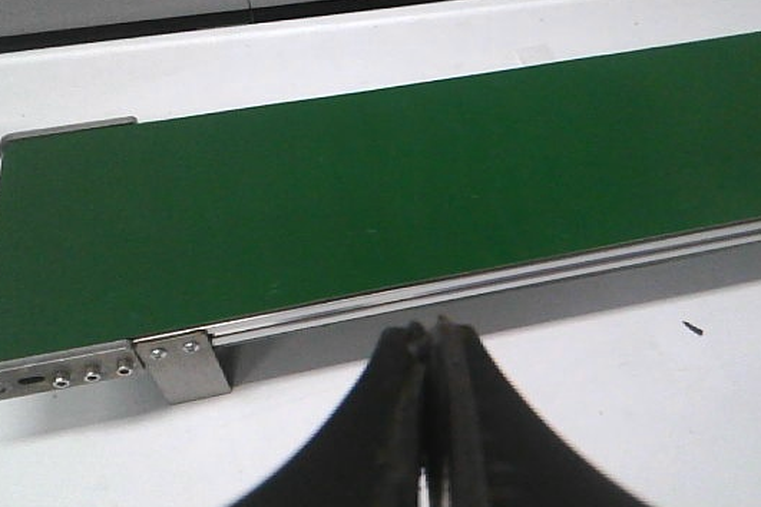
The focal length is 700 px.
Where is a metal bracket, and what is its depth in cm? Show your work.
Position in the image: (182, 364)
Endpoints: (150, 373), (217, 360)
Size in the image = √((217 − 150)² + (373 − 360)²) = 68 px
True size ≈ 3.3 cm
Depth = focal length × true size ÷ size in the image = 700 × 3.3 ÷ 68 = 34.0 cm
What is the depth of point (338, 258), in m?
0.37
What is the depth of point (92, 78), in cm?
54.9
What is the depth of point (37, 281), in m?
0.36
